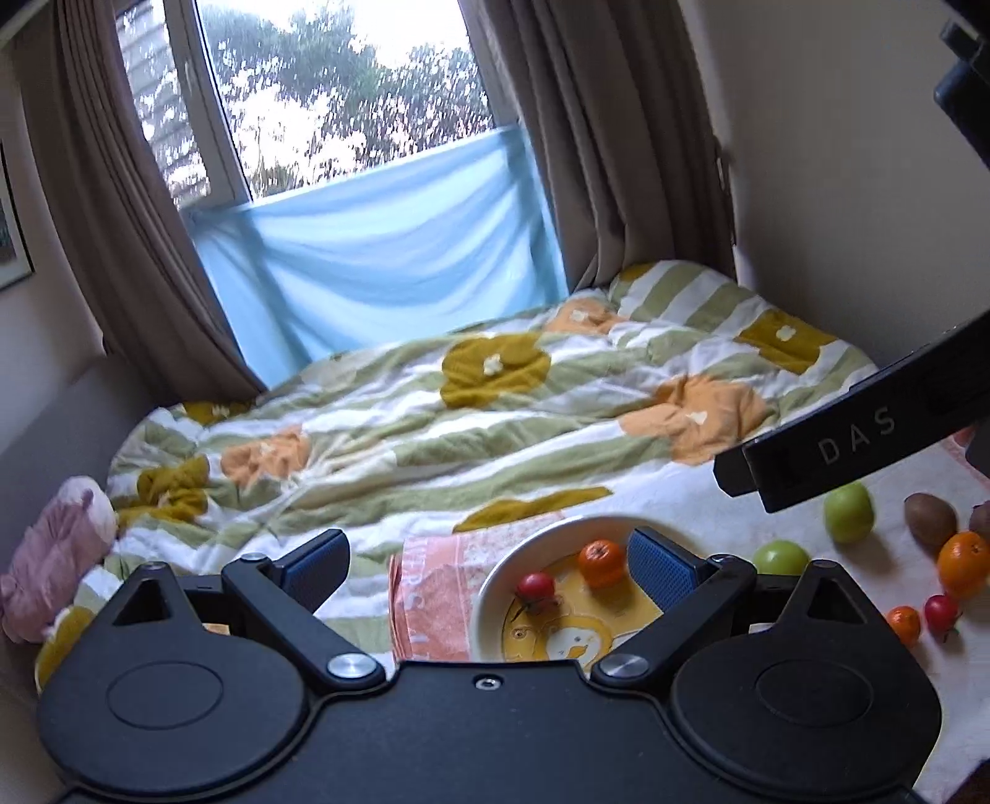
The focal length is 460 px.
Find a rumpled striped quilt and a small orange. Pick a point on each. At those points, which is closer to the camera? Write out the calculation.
Rumpled striped quilt: at (434, 402), depth ≈ 102.5 cm
Small orange: at (601, 561), depth ≈ 34.7 cm
Comparison: 34.7 < 102.5
Answer: small orange
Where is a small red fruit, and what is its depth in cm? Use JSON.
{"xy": [536, 585], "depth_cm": 34.8}
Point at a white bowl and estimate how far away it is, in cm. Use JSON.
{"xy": [495, 576], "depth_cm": 36.0}
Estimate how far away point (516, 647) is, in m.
0.329
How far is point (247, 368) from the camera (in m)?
1.409
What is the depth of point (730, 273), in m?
1.371
